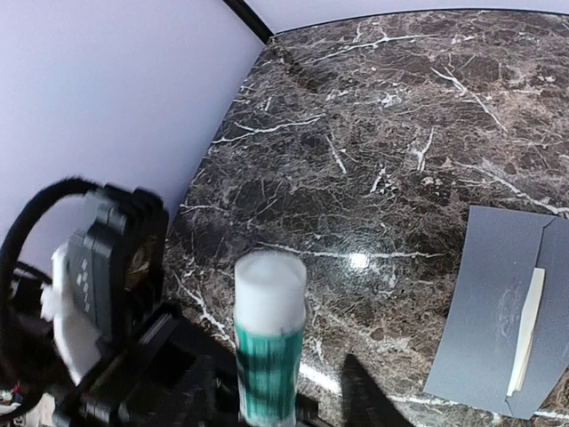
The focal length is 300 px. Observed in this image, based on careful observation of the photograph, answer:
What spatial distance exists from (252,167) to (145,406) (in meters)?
0.490

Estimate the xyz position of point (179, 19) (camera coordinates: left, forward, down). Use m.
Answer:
(0.228, 0.591, -0.456)

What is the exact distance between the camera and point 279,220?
47.6 centimetres

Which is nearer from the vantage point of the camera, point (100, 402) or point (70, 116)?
point (100, 402)

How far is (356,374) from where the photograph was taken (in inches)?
3.04

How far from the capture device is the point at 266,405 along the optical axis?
95mm

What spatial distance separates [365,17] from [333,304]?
22.84 inches

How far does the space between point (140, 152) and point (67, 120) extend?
176mm

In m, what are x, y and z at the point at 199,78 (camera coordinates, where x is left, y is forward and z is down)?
(0.185, 0.672, -0.326)

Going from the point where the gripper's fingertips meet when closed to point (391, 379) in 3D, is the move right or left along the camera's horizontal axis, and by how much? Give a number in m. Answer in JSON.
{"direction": "right", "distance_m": 0.130}

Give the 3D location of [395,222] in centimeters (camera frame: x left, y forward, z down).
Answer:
(-14.9, 36.4, 1.1)

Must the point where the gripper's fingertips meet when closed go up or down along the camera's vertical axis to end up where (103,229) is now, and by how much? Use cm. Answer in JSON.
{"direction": "up", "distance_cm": 4.7}

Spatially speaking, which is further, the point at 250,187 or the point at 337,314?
the point at 250,187

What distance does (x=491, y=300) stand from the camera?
10.18 inches

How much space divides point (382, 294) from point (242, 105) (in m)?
0.519

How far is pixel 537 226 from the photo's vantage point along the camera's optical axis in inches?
9.90

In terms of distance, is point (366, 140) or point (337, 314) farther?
point (366, 140)

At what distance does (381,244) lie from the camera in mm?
365

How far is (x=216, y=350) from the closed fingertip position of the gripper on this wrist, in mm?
56

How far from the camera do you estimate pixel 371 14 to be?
0.541 m

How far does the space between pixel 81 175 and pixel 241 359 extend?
22.89 inches

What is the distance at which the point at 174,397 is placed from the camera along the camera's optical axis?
6.6 centimetres

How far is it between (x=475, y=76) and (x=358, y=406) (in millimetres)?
476

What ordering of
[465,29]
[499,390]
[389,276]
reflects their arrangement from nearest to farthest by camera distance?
[499,390] → [389,276] → [465,29]

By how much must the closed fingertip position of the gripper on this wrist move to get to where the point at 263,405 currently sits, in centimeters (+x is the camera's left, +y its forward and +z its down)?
(0.5, 0.1, 1.7)

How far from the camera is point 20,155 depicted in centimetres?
41.9

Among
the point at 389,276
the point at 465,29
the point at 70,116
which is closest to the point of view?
the point at 389,276
